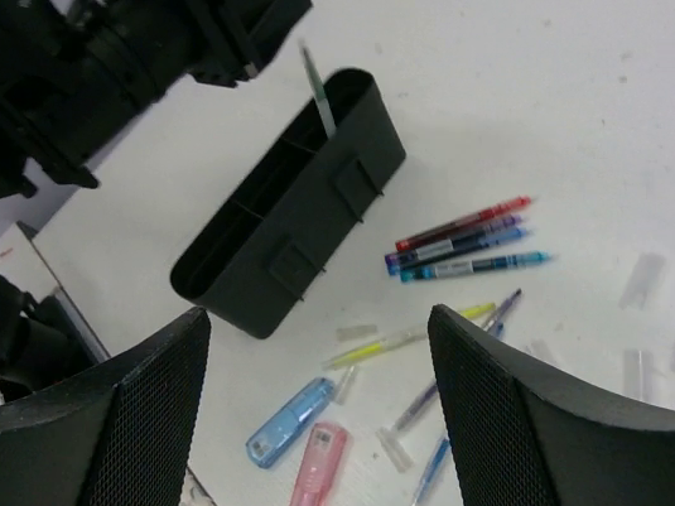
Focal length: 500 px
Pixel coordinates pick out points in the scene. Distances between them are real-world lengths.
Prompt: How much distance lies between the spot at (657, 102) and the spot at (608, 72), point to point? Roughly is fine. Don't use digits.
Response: Five centimetres

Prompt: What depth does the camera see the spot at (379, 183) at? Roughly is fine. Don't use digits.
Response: Forty-seven centimetres

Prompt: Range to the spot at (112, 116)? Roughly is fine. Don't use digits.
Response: Twenty-seven centimetres

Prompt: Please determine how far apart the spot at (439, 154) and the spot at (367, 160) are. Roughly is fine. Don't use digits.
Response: Eight centimetres

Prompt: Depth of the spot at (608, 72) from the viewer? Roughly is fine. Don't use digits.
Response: Forty-four centimetres

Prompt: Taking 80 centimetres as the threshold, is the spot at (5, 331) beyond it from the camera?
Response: No

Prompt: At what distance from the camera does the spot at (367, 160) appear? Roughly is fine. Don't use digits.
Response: Forty-four centimetres

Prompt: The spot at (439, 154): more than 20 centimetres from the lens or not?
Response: Yes

